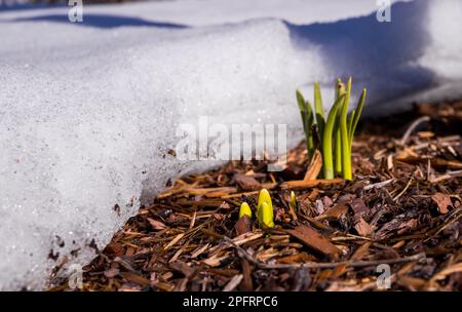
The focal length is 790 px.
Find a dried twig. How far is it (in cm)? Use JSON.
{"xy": [323, 265], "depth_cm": 63.2}
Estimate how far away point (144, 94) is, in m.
0.81
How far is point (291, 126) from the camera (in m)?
0.92
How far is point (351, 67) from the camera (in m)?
0.96
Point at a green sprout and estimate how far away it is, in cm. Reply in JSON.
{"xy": [332, 128], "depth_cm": 77.2}
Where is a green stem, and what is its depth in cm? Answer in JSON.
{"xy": [346, 137], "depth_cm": 77.0}
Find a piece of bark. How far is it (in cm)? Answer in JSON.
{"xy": [314, 240], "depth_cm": 66.6}
